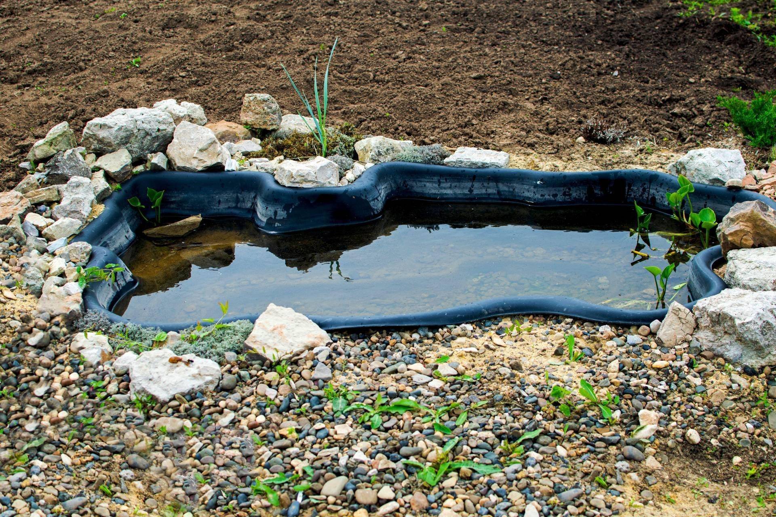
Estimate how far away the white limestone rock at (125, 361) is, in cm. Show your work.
Endpoints: (132, 351), (116, 375)
Actual size ≈ 15.1 cm
Apparent size = √((132 - 116)² + (375 - 351)²) = 29 px
Focal length ≈ 660 px
Depth = focal length × actual size / apparent size = 660 × 15.1 / 29 = 343.7 cm
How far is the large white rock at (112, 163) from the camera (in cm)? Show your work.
Endpoints: (93, 165), (131, 165)
Actual size ≈ 32.1 cm
Apparent size = 131 - 93 = 38 px
Depth = focal length × actual size / apparent size = 660 × 32.1 / 38 = 557.5 cm
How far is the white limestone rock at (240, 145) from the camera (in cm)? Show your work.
Endpoints: (223, 146), (258, 140)
Actual size ≈ 32.4 cm
Apparent size = √((258 - 223)² + (146 - 140)²) = 36 px
Depth = focal length × actual size / apparent size = 660 × 32.4 / 36 = 594.0 cm
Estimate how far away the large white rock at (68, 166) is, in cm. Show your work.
Endpoints: (45, 176), (90, 167)
Actual size ≈ 35.9 cm
Apparent size = √((90 - 45)² + (176 - 167)²) = 46 px
Depth = focal length × actual size / apparent size = 660 × 35.9 / 46 = 515.1 cm
